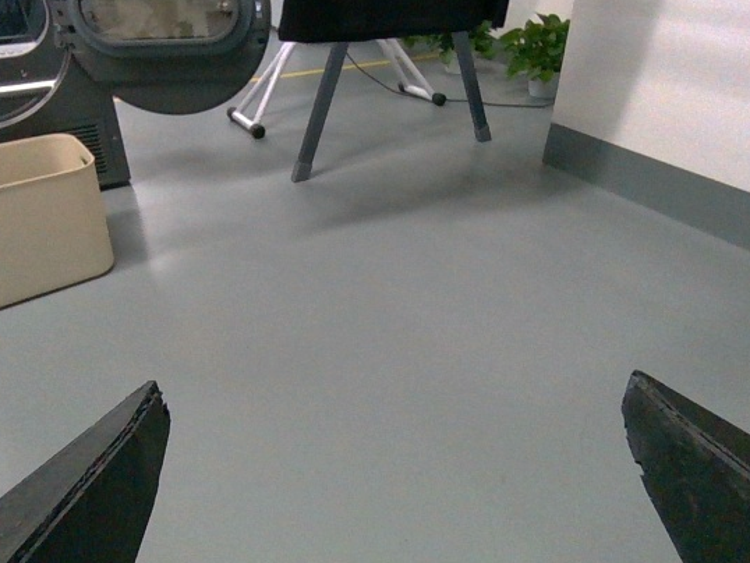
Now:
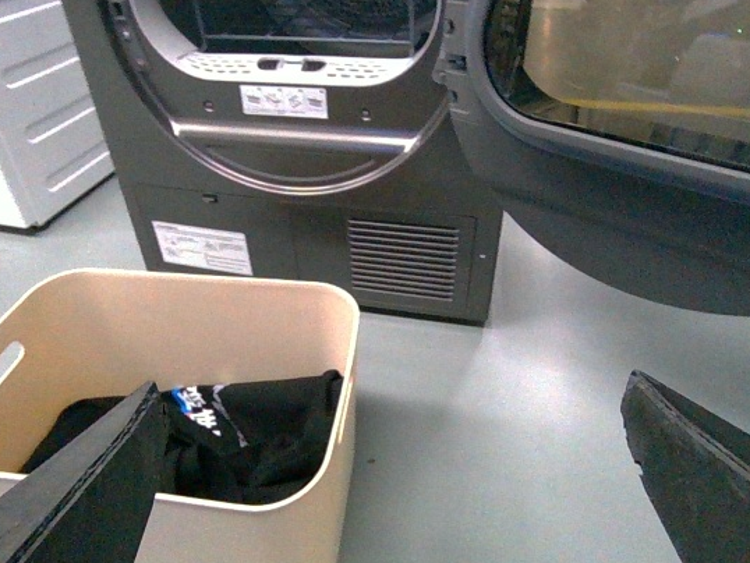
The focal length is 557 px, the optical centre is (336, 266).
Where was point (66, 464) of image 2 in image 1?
on the gripper
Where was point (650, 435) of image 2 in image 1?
on the gripper
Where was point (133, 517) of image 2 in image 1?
on the gripper
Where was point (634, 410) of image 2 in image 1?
on the gripper
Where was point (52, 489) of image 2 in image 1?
on the gripper
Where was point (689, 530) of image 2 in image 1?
on the gripper
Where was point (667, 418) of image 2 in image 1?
on the gripper
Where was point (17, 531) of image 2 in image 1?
on the gripper
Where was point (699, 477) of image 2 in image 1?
on the gripper
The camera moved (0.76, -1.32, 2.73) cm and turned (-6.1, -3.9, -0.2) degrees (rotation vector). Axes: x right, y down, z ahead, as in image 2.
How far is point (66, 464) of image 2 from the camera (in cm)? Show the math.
Same point in image 1: it moves with the camera, so can't triangulate
Depth by eye ~ 7.6 cm
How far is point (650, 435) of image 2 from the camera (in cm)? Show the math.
Same point in image 1: it moves with the camera, so can't triangulate
Depth by eye ~ 9.1 cm
